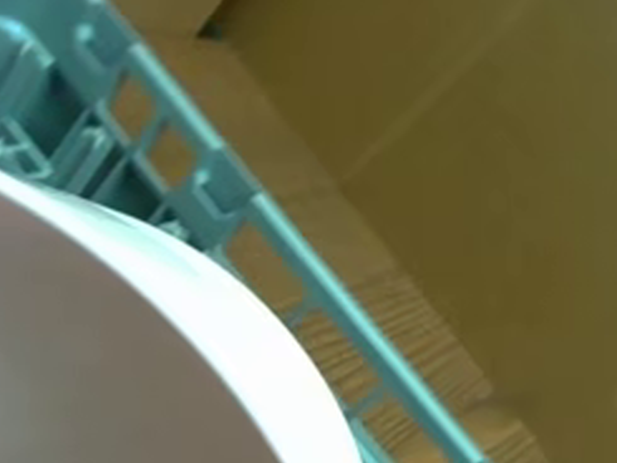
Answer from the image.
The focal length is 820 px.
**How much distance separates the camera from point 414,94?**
That's 632 mm.

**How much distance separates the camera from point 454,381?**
That's 592 mm.

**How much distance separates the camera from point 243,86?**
That's 680 mm.

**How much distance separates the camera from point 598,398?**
That's 586 mm.

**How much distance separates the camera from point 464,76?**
That's 610 mm.

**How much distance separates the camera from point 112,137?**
That's 408 mm.

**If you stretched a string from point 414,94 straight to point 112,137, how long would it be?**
My estimate is 291 mm.

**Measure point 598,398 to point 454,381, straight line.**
roughly 109 mm

